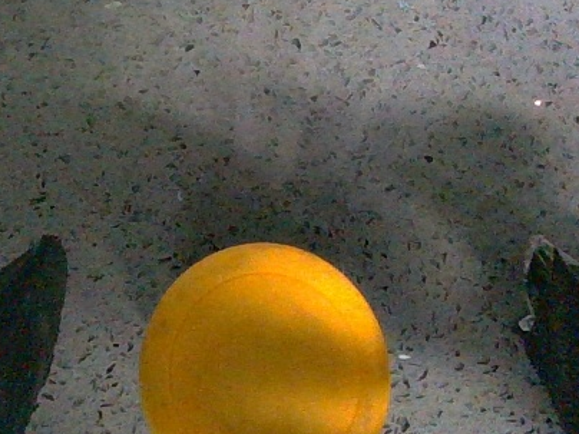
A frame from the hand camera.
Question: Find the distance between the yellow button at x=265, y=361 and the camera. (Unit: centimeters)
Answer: ~8.0 cm.

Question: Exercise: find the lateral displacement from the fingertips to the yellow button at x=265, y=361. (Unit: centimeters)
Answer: 0.6 cm left.

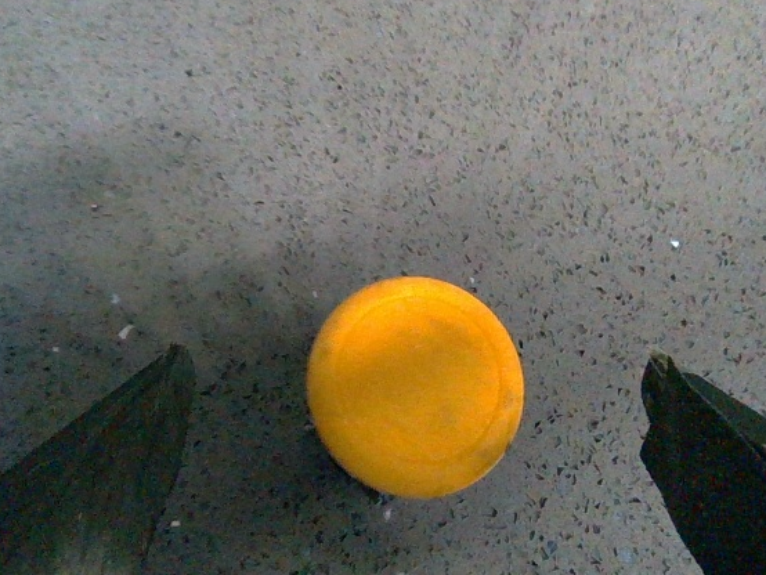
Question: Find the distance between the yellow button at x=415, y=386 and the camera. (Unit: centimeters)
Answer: ~9.0 cm.

